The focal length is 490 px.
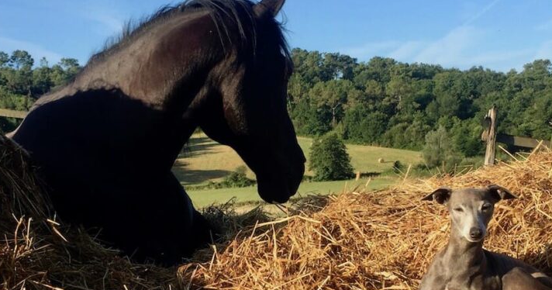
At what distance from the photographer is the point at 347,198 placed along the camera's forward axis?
12.0 ft

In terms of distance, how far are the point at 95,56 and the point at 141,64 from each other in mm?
469

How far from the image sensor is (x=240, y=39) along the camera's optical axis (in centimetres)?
251

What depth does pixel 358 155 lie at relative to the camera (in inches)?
641

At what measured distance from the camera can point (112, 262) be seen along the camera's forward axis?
7.77ft

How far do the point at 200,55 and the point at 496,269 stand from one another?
1.92 metres

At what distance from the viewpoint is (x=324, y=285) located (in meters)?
2.57

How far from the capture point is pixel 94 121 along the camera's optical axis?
264cm

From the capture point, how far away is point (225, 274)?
2.61 metres

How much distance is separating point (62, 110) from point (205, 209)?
1568mm

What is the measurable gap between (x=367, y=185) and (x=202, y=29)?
6.94ft

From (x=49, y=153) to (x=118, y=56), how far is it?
0.63m

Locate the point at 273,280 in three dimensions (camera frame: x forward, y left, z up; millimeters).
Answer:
(2560, 13, -707)

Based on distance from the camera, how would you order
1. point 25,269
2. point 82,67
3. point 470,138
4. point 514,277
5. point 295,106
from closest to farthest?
point 25,269 < point 514,277 < point 82,67 < point 470,138 < point 295,106

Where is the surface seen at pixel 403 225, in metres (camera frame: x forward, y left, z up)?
(3.32, -0.87, -0.55)

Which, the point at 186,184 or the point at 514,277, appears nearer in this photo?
the point at 514,277

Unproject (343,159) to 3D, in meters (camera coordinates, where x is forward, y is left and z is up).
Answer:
(12.69, -1.74, -0.37)

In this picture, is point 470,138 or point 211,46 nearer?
point 211,46

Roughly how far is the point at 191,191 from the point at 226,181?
8.40 ft

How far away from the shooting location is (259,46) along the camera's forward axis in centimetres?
255

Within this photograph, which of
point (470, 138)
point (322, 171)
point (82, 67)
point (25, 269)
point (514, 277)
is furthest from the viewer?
point (470, 138)

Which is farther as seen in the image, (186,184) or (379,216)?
(186,184)

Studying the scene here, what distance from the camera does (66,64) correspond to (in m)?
17.8
